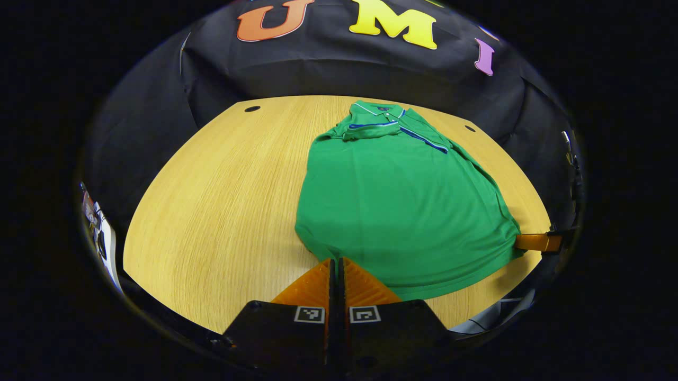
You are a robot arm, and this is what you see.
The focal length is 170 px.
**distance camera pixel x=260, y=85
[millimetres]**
Maybe 467 millimetres.

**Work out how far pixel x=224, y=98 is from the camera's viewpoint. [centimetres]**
Close to 47.7 centimetres.

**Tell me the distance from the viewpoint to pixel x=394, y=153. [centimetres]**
Around 29.0 centimetres.

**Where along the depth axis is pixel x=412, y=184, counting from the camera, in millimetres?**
It's 239 millimetres away.

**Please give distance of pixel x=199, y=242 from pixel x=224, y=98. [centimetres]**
Best guess: 68.1 centimetres.

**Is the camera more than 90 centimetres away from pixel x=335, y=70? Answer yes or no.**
no

